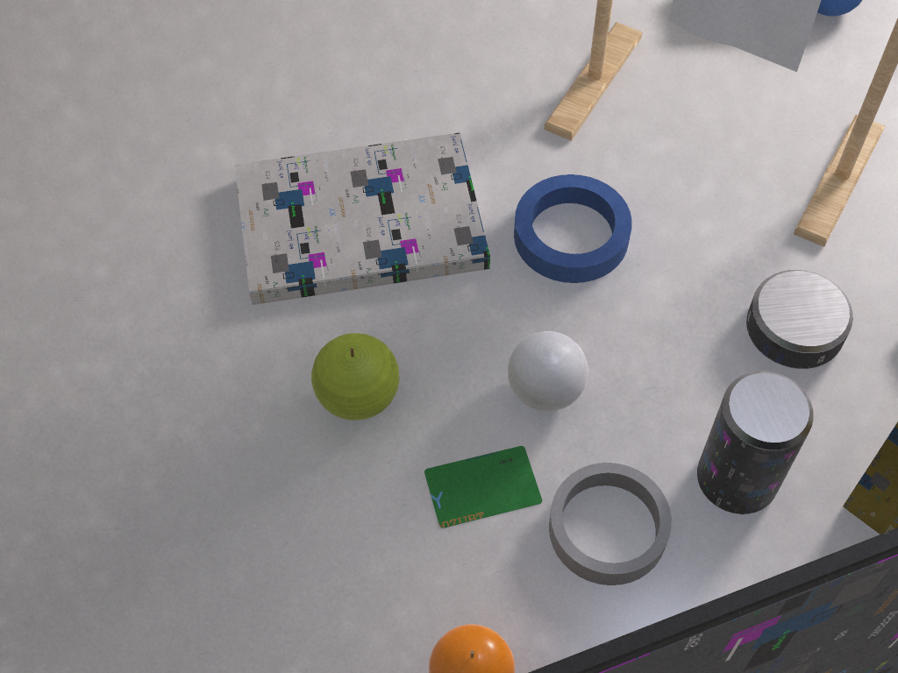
For the can at pixel (754, 441), the width is 6.4 centimetres.
For the roll of tape at pixel (570, 262), the width is 10.3 centimetres.
For the ball at pixel (547, 371), the width is 6.5 centimetres.
The overall length of the book at pixel (359, 218) works out to 21.5 centimetres.
Of the can at pixel (754, 441) and the roll of tape at pixel (570, 262), the camera is closer to the can.
